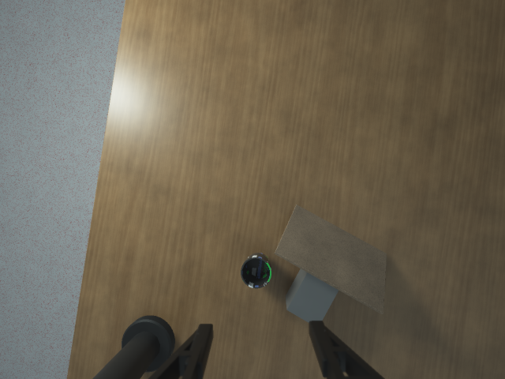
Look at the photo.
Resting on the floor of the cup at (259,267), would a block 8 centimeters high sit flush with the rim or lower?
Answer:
No
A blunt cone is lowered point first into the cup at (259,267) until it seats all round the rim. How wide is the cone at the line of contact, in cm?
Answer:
Approximately 4 centimeters
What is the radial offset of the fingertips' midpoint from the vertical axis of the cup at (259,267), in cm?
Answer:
Approximately 5 centimeters
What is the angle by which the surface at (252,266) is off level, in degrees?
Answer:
Approximately 0 degrees
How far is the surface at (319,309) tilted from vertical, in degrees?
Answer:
Approximately 90 degrees
